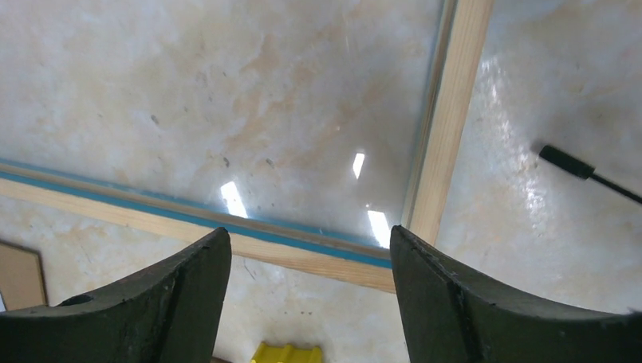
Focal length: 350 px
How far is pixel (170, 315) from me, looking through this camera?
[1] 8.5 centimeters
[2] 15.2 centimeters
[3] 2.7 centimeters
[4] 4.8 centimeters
[1]
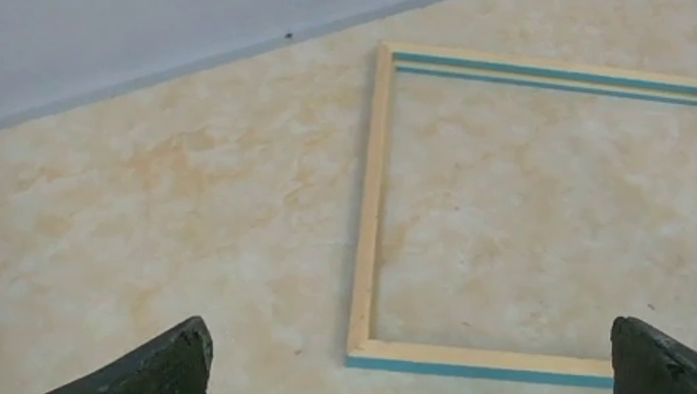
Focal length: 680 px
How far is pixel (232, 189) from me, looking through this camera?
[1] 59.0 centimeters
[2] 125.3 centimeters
[1]
